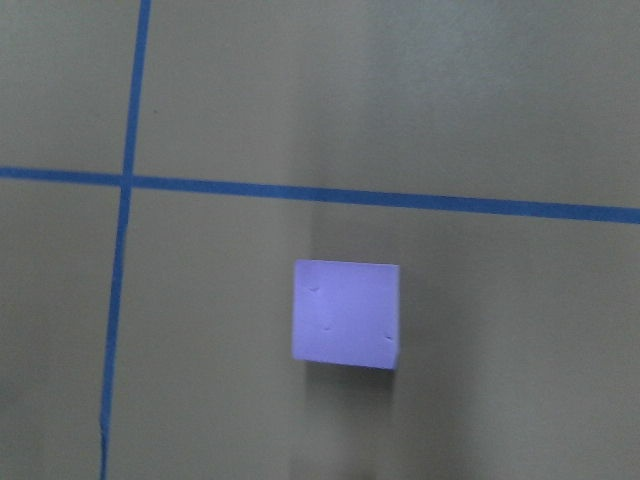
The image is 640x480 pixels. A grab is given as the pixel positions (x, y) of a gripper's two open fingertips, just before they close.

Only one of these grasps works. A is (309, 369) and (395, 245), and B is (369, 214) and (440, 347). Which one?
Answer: A

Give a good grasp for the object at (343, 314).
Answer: [[290, 305], [421, 313]]

